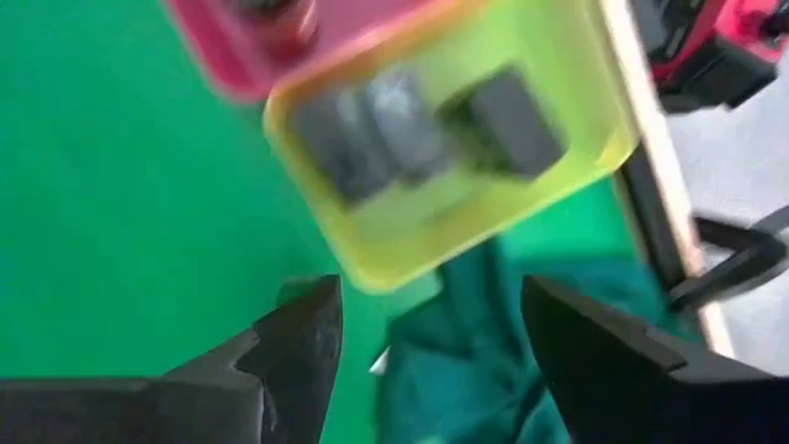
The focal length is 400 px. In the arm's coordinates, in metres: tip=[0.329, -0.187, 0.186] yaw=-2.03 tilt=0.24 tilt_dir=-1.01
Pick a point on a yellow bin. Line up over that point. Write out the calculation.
Yellow bin: pixel (459, 38)
Spot straight below the gripper: (382, 211)
Gap right in the picture ≈ 0.053 m
Gap up in the picture ≈ 0.119 m
Picture right, in the arm's axes = (cos(yaw), sin(yaw)) = (cos(-2.03), sin(-2.03)) = (-0.443, -0.896)
Picture up, in the arm's axes = (-sin(yaw), cos(yaw)) = (0.896, -0.443)
Move = gap right × picture right + gap up × picture up = 0.053 × (-0.443, -0.896) + 0.119 × (0.896, -0.443) = (0.083, -0.100) m
Goal = tip + move = (0.329, -0.187) + (0.083, -0.100) = (0.412, -0.287) m
Distance to move = √(0.083² + (-0.100)²) = 0.130 m
Lined up to begin with (within 0.02 m)? 0.130 ≥ 0.02, so no
